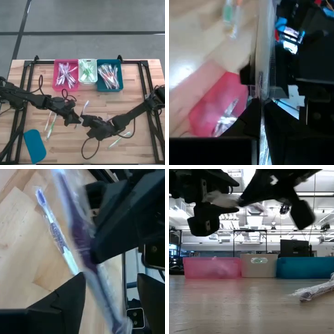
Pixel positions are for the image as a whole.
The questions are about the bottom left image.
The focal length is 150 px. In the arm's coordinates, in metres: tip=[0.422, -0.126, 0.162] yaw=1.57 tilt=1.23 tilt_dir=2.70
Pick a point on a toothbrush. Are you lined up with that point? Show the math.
Toothbrush: pixel (88, 265)
Spot straight below the gripper: (16, 315)
Offset right in the image ≈ -0.029 m (measured parallel to the ground, though from here the point appears right of the landing spot)
Offset up in the image ≈ -0.004 m
Image right, in the arm's axes = (cos(yaw), sin(yaw)) = (cos(1.57), sin(1.57)) = (0.001, 1.000)
Image up, in the arm's axes = (-sin(yaw), cos(yaw)) = (-1.000, 0.001)
Move = offset right × image right + offset up × image up = -0.029 × (0.001, 1.000) + (-0.004) × (-1.000, 0.001) = (0.004, -0.029) m
New position = tip + move = (0.422, -0.126) + (0.004, -0.029) = (0.426, -0.155) m
Length of the move = √(0.004² + (-0.029)²) = 0.029 m
Lined up (within 0.02 m)? 0.029 ≥ 0.02, so no
